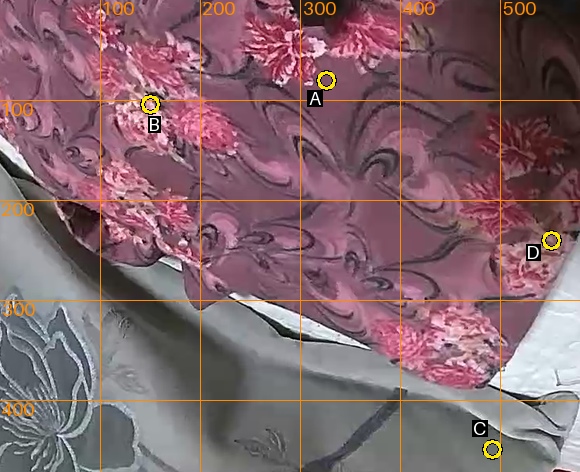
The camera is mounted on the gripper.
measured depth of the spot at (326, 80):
0.12 m
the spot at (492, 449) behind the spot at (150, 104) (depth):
0.06 m
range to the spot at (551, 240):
0.12 m
